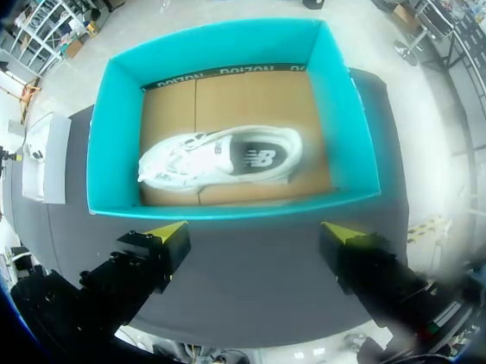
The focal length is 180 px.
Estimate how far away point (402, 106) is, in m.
1.165
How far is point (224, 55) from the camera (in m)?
0.306
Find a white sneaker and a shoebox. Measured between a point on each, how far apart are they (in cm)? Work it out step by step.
White sneaker: at (185, 163), depth ≈ 25.0 cm
Shoebox: at (276, 72), depth ≈ 36.5 cm
Difference across the image ≈ 24.4 cm
Depth difference = 36.5 - 25.0 = 11.5 cm
Total distance = √(difference across the image² + depth difference²) = √(24.4² + 11.5²) = 27.0 cm
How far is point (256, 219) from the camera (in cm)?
32.7
